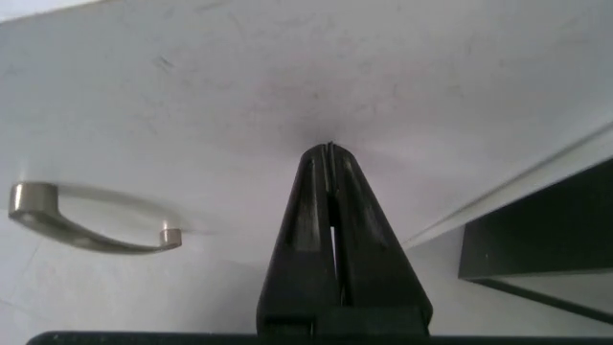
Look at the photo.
[INFO] camera-to-spot at 188,320 distance (cm): 81.5
[INFO] the spot at 509,252 or the spot at 429,285 farther away: spot at 429,285
[INFO] farther from lens, the spot at 332,154 or the spot at 487,326: spot at 487,326
[INFO] the spot at 509,252 to the spot at 487,326 straight line (cm): 30.1
[INFO] the spot at 567,219 camera range (cm): 43.2
[INFO] 3D dist the spot at 188,320 to the spot at 332,154 (cm): 86.0
[INFO] distance from camera to the spot at 188,263 (cm): 86.6
